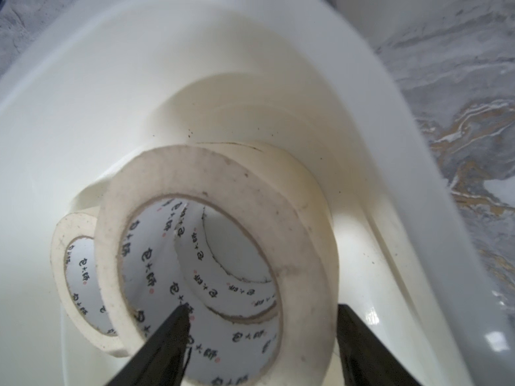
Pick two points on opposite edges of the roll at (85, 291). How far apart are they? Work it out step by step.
Physical span ~ 10.9 cm
Edges: (70, 213), (97, 347)
Apparent span = sqrt((97 - 70)**2 + (347 - 213)**2) = 137 px
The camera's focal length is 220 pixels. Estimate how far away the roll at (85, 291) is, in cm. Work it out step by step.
Depth = focal length * physical span / apparent span = 220 * 10.9 / 137 = 17.5 cm
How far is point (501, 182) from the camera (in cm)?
11.0
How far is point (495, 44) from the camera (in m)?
0.102
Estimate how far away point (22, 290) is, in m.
0.204
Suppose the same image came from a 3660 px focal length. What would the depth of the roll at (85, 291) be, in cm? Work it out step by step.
Depth = focal length * physical span / apparent span = 3660 * 10.9 / 137 = 291.2 cm
